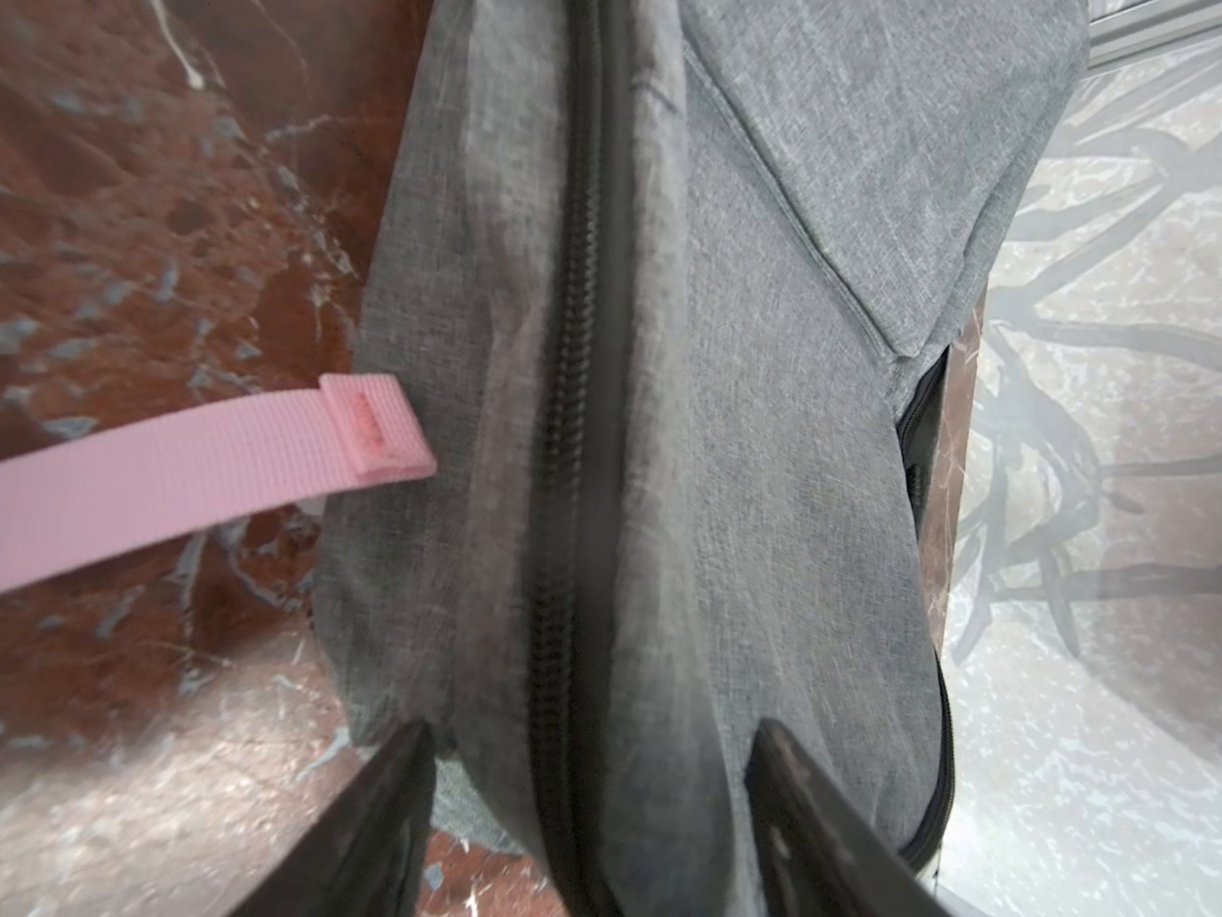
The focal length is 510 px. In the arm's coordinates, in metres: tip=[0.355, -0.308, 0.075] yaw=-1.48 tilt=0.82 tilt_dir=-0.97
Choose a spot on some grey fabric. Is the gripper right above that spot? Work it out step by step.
Grey fabric: at (842, 131)
Going straight down, the gripper lands at: (439, 638)
Gap right in the picture ≈ 0.121 m
Gap up in the picture ≈ 0.142 m
Picture right, in the arm's axes = (cos(yaw), sin(yaw)) = (cos(-1.48), sin(-1.48)) = (0.091, -0.996)
Picture up, in the arm's axes = (-sin(yaw), cos(yaw)) = (0.996, 0.091)
Move = gap right · picture right + gap up · picture up = 0.121 · (0.091, -0.996) + 0.142 · (0.996, 0.091) = (0.152, -0.108) m
Goal = tip + move = (0.355, -0.308) + (0.152, -0.108) = (0.507, -0.416) m
Distance to move = √(0.152² + (-0.108)²) = 0.186 m
Lined up (within 0.02 m)? 0.186 ≥ 0.02, so no
